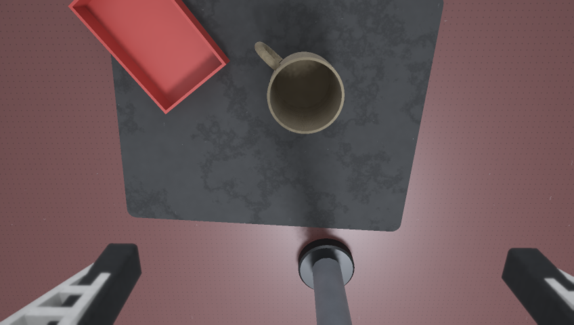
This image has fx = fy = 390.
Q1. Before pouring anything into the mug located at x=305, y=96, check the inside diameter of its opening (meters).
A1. 0.081 m

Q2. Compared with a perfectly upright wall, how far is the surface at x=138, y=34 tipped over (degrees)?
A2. 90°

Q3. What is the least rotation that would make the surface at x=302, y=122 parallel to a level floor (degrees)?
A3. 89°

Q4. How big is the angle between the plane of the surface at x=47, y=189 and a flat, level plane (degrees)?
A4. 0°

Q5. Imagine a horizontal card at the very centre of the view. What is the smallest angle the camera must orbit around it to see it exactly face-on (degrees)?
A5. 22°

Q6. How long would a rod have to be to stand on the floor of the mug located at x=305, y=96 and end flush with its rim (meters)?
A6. 0.096 m

